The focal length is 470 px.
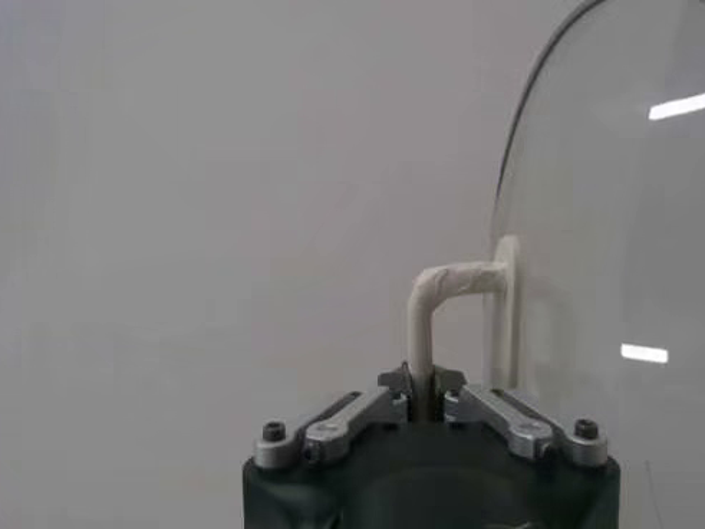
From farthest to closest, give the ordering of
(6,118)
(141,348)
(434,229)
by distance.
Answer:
(6,118)
(141,348)
(434,229)

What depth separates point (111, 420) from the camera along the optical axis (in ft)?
2.049

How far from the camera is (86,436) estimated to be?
2.091 feet

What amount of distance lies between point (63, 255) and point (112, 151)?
0.517ft

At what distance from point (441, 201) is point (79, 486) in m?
0.583

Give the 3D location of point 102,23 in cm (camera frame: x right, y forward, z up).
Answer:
(-34.4, 68.0, 33.2)

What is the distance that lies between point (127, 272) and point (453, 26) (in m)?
0.501

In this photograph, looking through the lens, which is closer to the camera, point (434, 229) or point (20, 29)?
point (434, 229)

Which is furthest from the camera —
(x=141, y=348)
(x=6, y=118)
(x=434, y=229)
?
(x=6, y=118)

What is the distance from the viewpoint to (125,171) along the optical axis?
2.149ft

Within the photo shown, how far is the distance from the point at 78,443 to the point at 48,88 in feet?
1.606

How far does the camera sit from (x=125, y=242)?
641mm

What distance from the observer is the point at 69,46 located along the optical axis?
0.695m

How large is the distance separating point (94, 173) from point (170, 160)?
13.0 cm

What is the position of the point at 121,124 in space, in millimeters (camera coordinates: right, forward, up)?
(-309, 659, 188)

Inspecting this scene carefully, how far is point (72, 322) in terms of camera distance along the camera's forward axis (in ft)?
2.153

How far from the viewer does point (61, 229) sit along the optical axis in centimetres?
68.1

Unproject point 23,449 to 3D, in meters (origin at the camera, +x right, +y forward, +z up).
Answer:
(-0.440, 0.666, -0.248)

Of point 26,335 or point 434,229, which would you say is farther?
point 26,335

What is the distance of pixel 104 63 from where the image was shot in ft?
2.206

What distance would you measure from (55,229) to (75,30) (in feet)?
0.920

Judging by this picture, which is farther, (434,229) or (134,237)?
(134,237)

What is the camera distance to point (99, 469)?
0.624 m
